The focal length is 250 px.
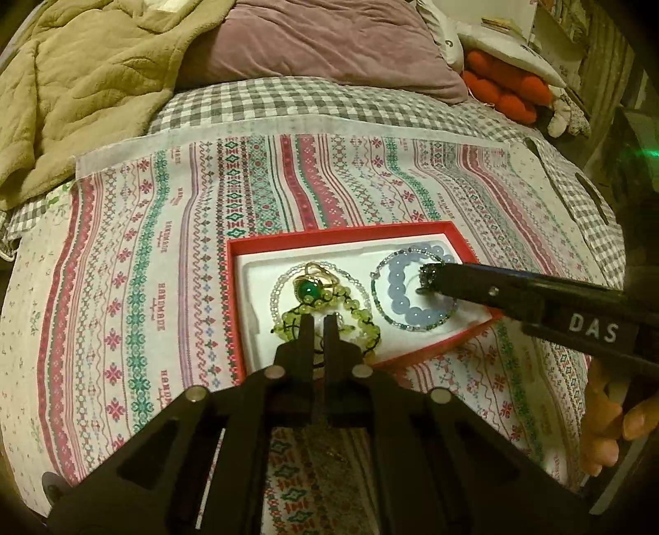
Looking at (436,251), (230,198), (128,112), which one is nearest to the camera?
(436,251)

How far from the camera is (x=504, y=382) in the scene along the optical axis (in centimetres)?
16.4

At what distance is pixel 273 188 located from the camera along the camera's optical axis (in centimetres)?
27.4

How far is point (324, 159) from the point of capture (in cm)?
31.1

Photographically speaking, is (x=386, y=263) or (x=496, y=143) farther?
(x=496, y=143)

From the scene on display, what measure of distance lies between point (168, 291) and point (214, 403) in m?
0.141

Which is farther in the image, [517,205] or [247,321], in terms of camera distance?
[517,205]

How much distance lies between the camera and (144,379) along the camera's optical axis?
135 mm

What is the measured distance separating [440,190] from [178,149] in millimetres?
334

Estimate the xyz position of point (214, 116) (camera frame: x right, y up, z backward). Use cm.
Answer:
(-14.3, 19.7, -28.7)

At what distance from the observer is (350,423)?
66mm

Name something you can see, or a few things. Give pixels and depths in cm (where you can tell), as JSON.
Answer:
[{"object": "red box", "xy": [461, 243], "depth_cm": 18.5}, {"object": "patterned cloth", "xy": [165, 247], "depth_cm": 19.7}, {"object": "green bead bracelet", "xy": [358, 315]}, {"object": "green stone", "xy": [309, 288], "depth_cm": 14.3}]

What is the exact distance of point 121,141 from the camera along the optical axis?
22.4cm

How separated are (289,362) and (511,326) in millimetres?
233

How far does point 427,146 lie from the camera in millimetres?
343

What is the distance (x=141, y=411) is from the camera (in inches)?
4.75

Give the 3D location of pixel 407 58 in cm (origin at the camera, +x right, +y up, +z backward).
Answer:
(23.9, 54.4, -49.0)

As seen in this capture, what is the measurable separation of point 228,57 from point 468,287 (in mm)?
567
